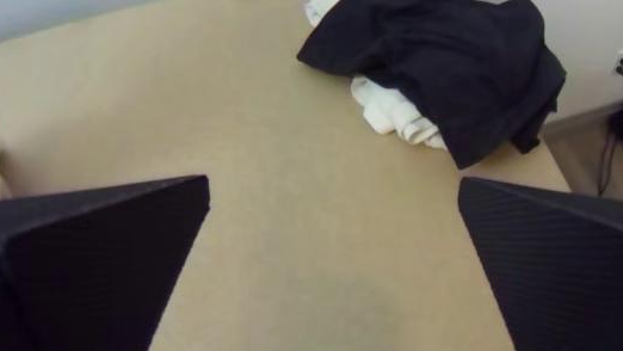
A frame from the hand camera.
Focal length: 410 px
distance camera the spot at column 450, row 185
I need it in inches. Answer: It's 15 in away.
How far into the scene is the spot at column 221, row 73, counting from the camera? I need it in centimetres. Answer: The depth is 50 cm.
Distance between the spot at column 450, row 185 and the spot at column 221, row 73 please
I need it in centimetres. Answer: My estimate is 31 cm.
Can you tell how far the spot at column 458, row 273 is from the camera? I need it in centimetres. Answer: Depth: 34 cm.
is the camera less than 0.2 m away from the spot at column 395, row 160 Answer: Nope.
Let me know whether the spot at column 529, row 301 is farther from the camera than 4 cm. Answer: Yep.
